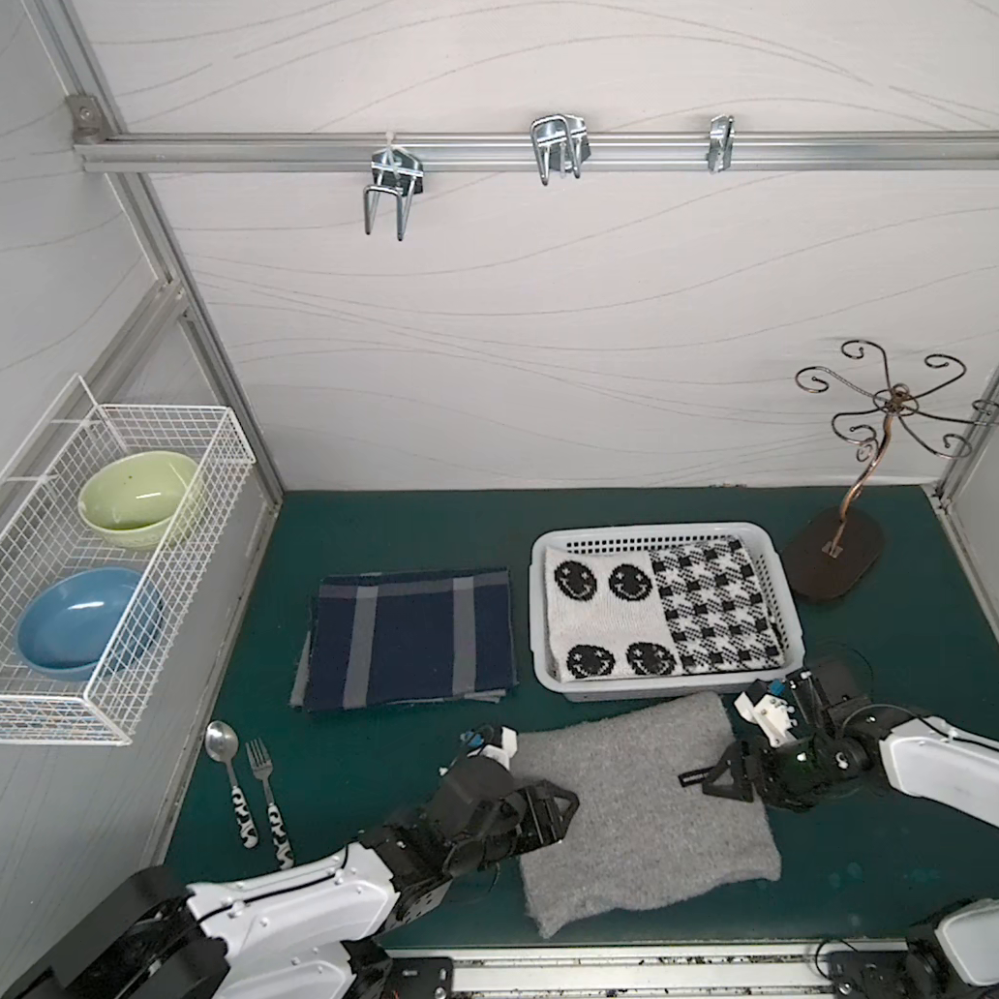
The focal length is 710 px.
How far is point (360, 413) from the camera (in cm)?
113.7
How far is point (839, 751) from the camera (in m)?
0.681
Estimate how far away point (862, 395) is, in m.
0.911
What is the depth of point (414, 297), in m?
0.983
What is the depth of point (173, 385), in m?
0.968
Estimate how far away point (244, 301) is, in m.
0.981
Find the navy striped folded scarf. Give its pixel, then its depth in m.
(372, 638), 1.013 m
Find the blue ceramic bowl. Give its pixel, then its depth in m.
(79, 623), 0.669 m
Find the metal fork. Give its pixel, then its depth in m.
(259, 761), 0.919 m
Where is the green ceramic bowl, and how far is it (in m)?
(133, 499), 0.746 m
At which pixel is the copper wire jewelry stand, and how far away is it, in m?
(832, 554), 1.124 m
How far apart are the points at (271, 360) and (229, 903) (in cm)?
80.7
